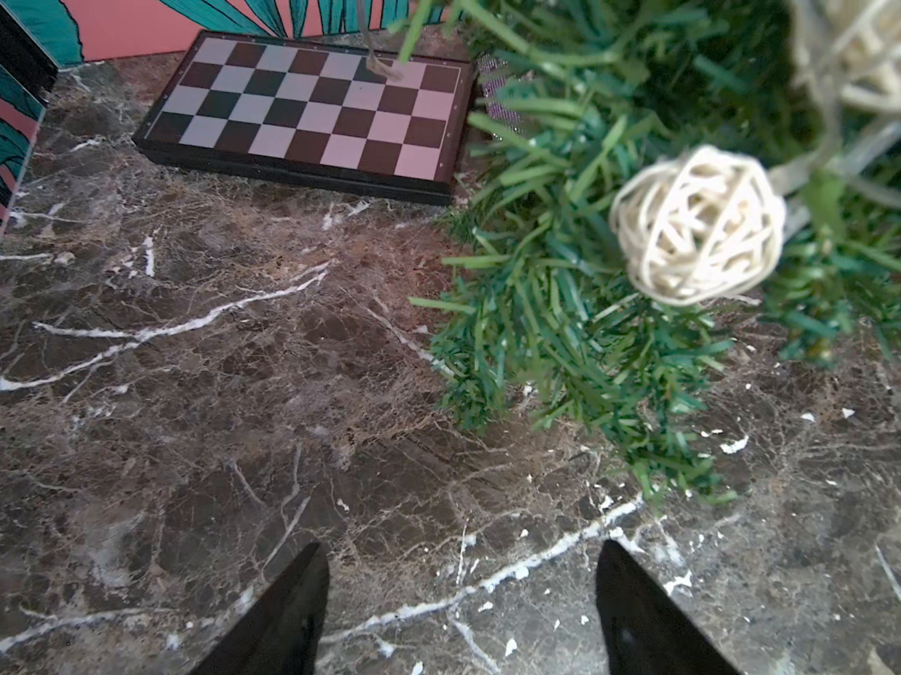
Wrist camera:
By how much, and which way, is the checkerboard located at (269, 108) off to the side of the gripper, in cm? I'd say 16.9 cm left.
How far vertically does the checkerboard located at (269, 108) sit from the gripper's forward line, in the gripper's own frame, in cm? That's 10.3 cm up, gripper frame.
How far in front of the end effector tip, along its axis, is the checkerboard located at (269, 108), in cm? Approximately 33.7 cm.
